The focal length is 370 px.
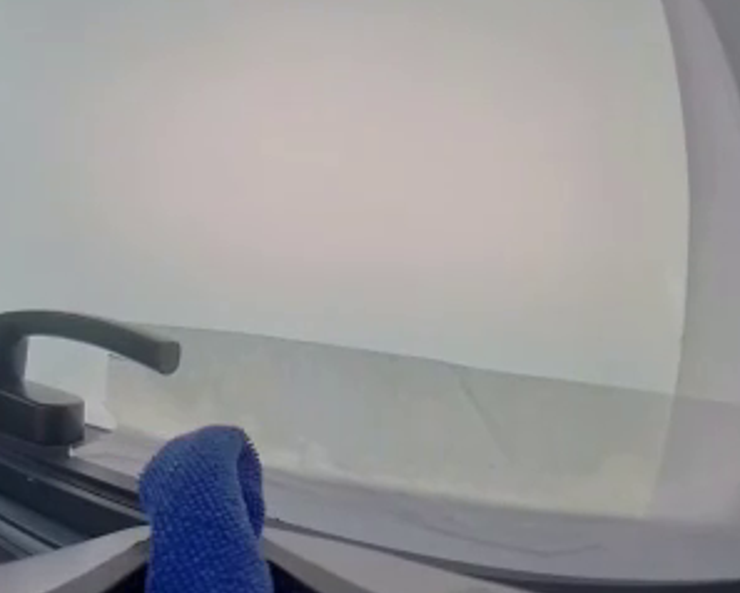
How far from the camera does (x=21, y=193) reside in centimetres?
16.5

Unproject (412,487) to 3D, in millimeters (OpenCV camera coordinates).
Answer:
(21, 75, 147)

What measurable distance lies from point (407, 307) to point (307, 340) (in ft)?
0.135

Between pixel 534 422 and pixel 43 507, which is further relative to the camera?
pixel 534 422

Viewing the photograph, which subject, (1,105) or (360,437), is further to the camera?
(1,105)

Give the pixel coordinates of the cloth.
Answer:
(205, 497)

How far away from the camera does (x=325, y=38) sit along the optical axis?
0.164m

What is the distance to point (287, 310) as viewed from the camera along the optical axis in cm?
15.4

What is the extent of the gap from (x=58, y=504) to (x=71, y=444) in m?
0.040

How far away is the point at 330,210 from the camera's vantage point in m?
0.157

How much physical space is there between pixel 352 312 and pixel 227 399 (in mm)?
66

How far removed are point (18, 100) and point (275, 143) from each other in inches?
8.11

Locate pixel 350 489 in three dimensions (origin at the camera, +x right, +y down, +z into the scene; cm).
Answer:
(-0.4, 7.6, 14.2)

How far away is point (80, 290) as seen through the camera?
0.517ft

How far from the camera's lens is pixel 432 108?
0.523 feet

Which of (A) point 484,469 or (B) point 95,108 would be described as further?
(B) point 95,108

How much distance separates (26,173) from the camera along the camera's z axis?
0.547 feet

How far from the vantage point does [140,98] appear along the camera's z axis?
16.6cm

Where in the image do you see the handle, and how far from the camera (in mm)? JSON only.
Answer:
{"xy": [100, 332], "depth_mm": 123}
